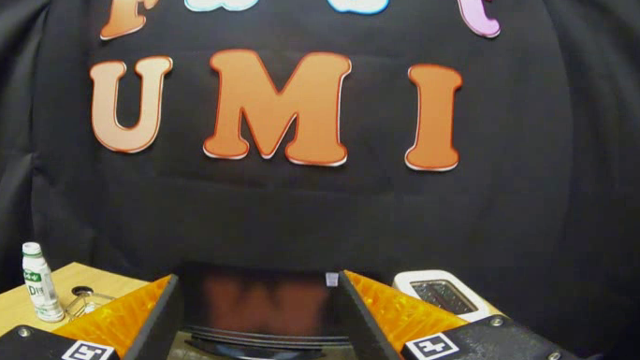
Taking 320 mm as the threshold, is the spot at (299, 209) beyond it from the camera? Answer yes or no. Yes
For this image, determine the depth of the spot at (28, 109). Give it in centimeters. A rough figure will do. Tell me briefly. From the lens, the spot at (28, 109) is about 59 cm away.
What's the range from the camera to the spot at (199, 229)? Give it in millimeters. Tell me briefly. From where the picture was taken, the spot at (199, 229) is about 685 mm away.
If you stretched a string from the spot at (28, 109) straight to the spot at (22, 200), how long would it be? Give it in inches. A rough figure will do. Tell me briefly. Taking depth into account, the spot at (28, 109) and the spot at (22, 200) are 13 in apart.
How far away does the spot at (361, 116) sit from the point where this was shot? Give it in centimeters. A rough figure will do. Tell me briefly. The spot at (361, 116) is at a depth of 68 cm.
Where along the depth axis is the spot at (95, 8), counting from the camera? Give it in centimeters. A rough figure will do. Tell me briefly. The camera sees the spot at (95, 8) at a depth of 62 cm.
